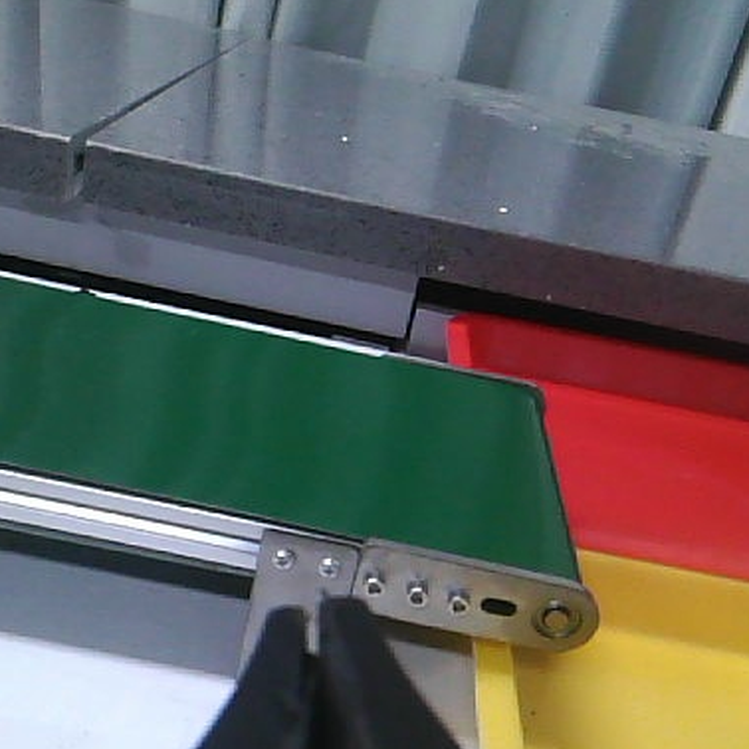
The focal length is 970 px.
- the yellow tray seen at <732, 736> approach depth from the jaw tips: 20.7cm
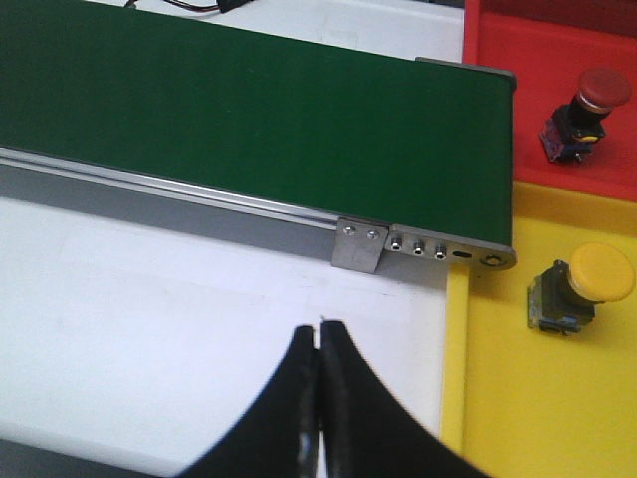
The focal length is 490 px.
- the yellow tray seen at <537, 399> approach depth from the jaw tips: 17.1cm
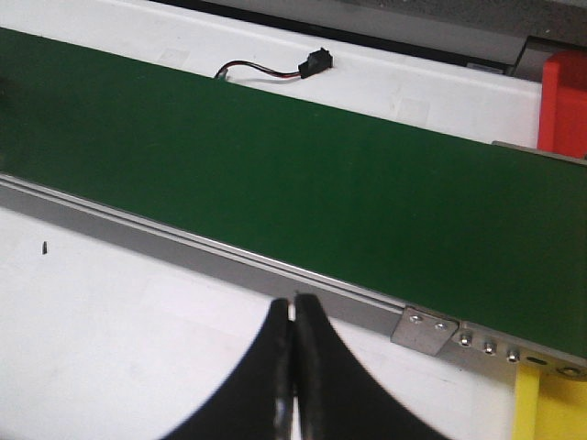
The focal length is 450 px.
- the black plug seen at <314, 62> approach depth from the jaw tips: 42.4cm
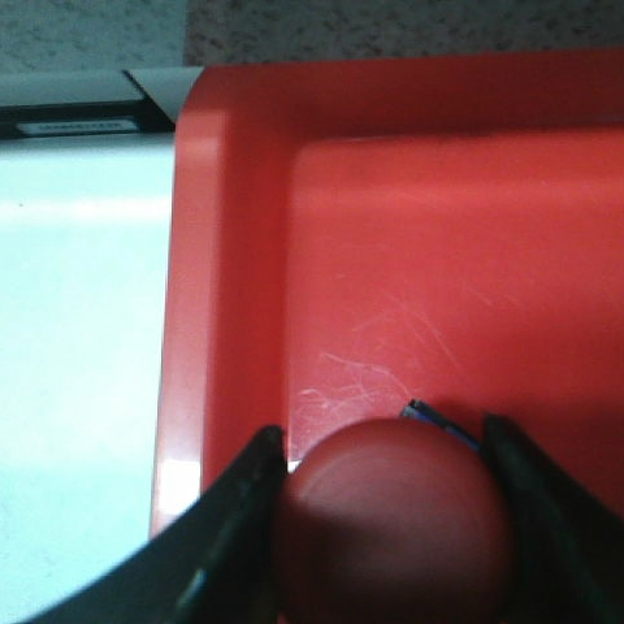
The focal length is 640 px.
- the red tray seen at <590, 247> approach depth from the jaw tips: 8.0cm
